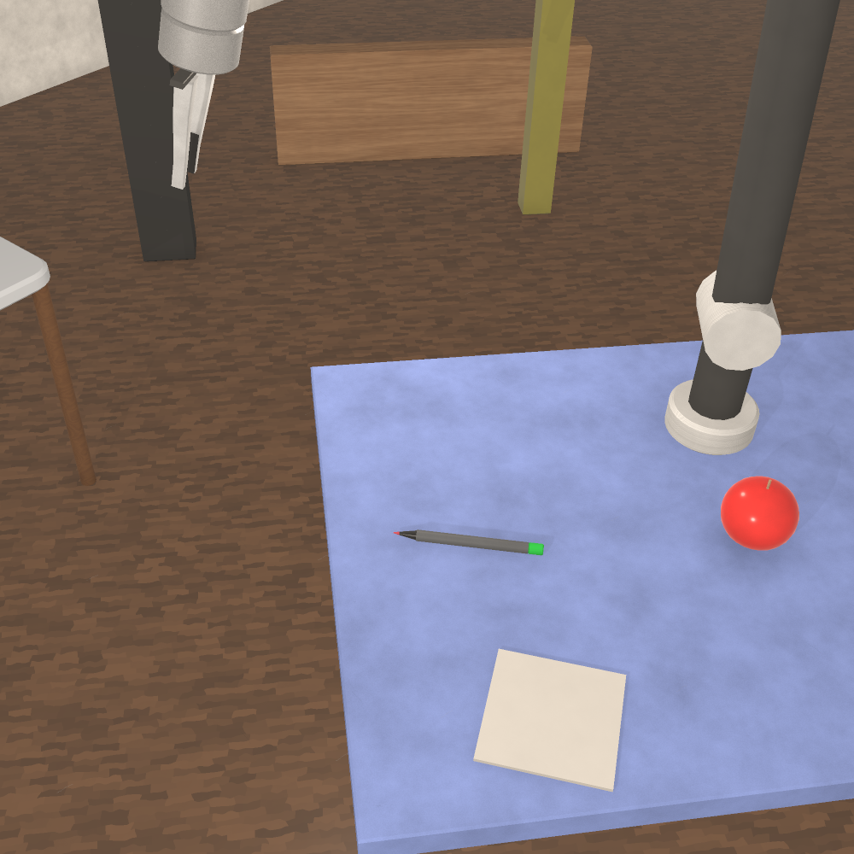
### The tile seen at x=552, y=720 is how far from the pen seen at x=474, y=541?
A. 198mm
B. 96mm
A

### Distance, the point at x=751, y=532 to the point at x=769, y=445?
A. 182mm
B. 85mm
A

### 1500mm: is the tile seen at x=552, y=720 farther than that from the camera?
A. Yes
B. No
B

### Range to the point at x=751, y=532?
A. 1852mm
B. 970mm
B

### Estimate depth: the pen seen at x=474, y=541.
A. 472mm
B. 224mm
C. 2088mm
D. 993mm
D

